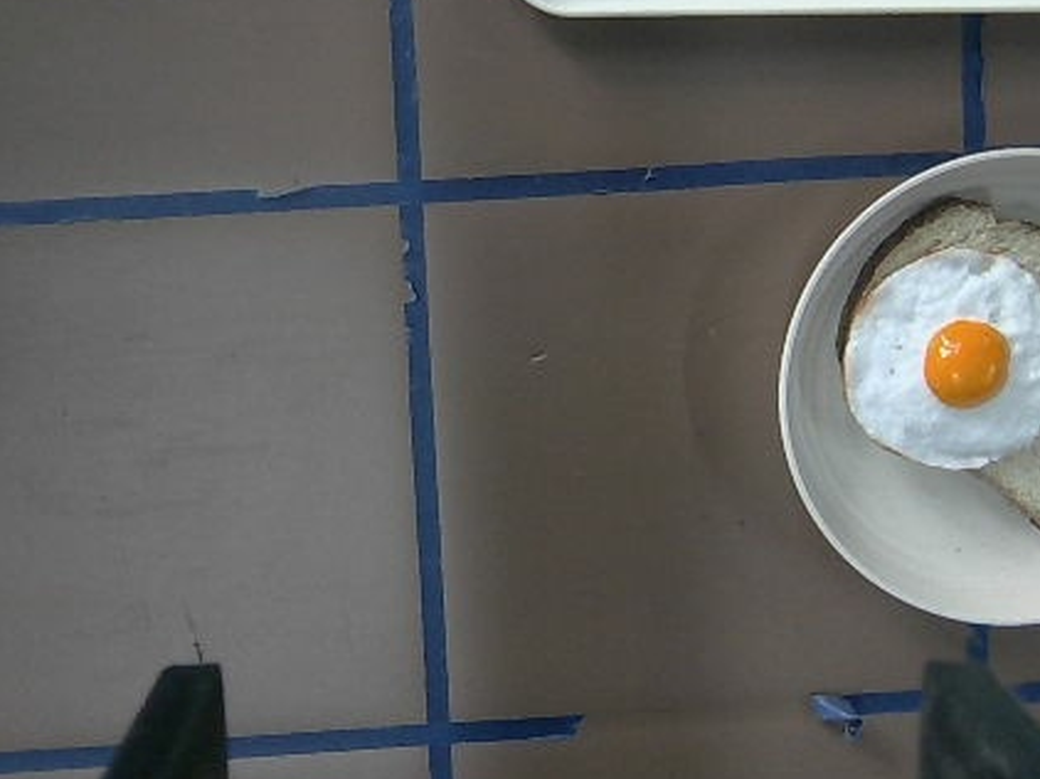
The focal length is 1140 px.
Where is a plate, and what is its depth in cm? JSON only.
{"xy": [925, 531], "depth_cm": 49.5}
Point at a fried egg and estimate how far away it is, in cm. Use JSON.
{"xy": [952, 366], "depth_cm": 45.8}
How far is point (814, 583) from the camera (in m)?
0.502
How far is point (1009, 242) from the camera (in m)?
0.472
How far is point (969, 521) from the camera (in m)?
0.497
